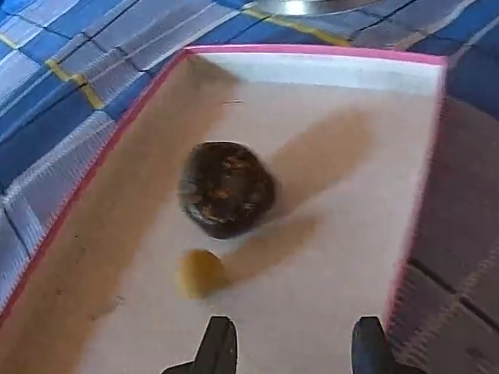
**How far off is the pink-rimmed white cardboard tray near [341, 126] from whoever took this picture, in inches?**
10.3 in

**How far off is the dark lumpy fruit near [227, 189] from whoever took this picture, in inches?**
8.5 in

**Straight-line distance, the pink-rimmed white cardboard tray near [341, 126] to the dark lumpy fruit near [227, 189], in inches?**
3.3 in

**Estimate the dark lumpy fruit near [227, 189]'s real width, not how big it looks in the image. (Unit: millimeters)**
49 mm

